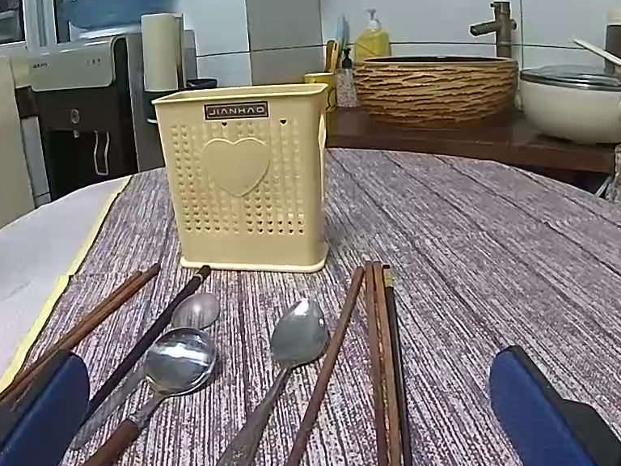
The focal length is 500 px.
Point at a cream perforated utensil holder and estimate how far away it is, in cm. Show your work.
Location: (242, 152)
Endpoints: (240, 87), (240, 269)
Size in pixels = 269 - 87 = 182 px
Physical size ≈ 15.8 cm
Depth = focal length × physical size / size in pixels = 500 × 15.8 / 182 = 43.4 cm
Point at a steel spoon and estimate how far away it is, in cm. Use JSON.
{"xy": [301, 335], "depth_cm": 31.2}
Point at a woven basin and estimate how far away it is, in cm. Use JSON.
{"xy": [413, 90], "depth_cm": 93.9}
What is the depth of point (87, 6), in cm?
100.5
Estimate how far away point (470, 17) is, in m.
1.207
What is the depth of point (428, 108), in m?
0.944
